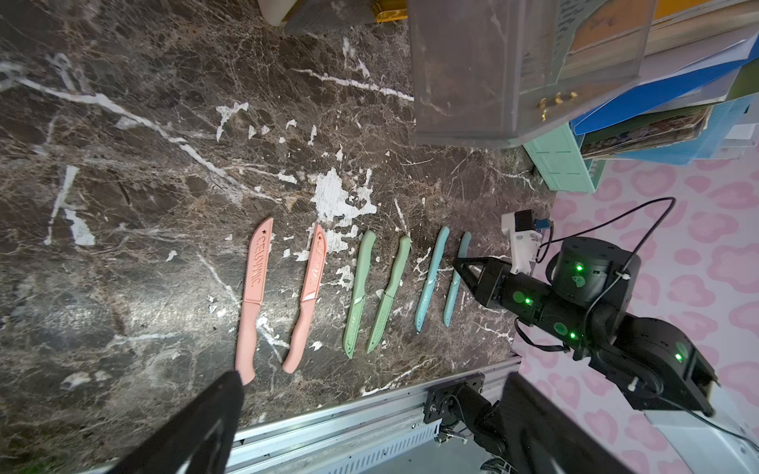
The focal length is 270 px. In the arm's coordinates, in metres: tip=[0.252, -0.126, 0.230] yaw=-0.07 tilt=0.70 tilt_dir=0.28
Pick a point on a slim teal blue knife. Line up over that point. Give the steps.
Slim teal blue knife: pixel (467, 236)
Going straight down, the gripper lands at: (234, 247)
Error right in the picture ≈ 0.375 m
Error up in the picture ≈ -0.045 m, after correcting for the viewing angle (in raw pixels, the point is above the landing spot)
Picture right, in the arm's axes = (cos(yaw), sin(yaw)) = (cos(-0.07), sin(-0.07)) = (0.998, -0.070)
Picture up, in the arm's axes = (-sin(yaw), cos(yaw)) = (0.070, 0.998)
Move = error right × picture right + error up × picture up = 0.375 × (0.998, -0.070) + (-0.045) × (0.070, 0.998) = (0.371, -0.071) m
Target = tip + move = (0.252, -0.126) + (0.371, -0.071) = (0.623, -0.197) m
Length of the move = √(0.371² + (-0.071)²) = 0.378 m
Lined up before the move (within 0.02 m)? 0.378 ≥ 0.02, so no
